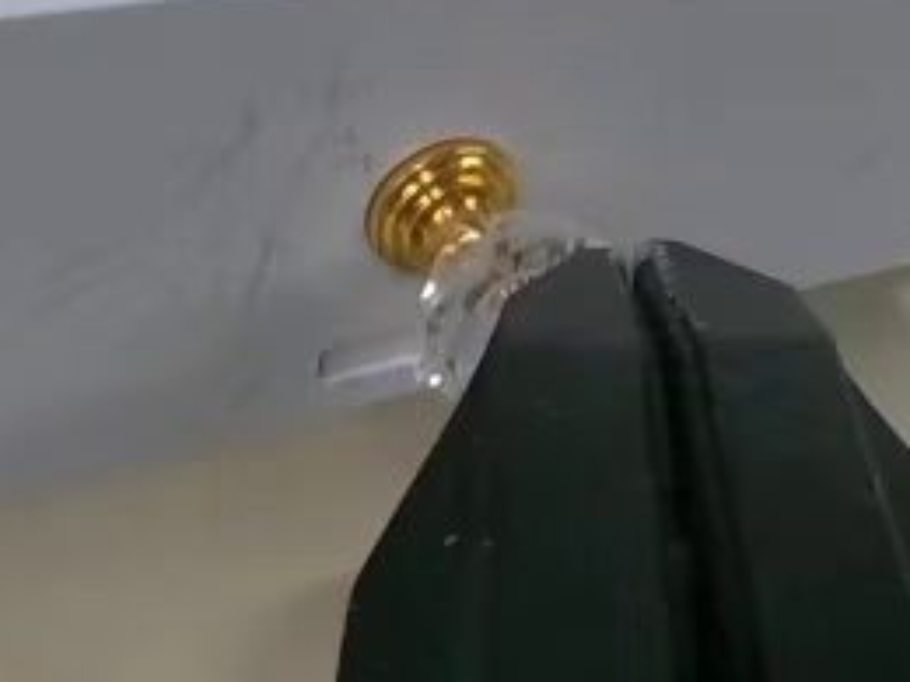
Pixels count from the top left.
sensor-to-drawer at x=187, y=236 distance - 10 cm
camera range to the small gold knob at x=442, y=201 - 11 cm
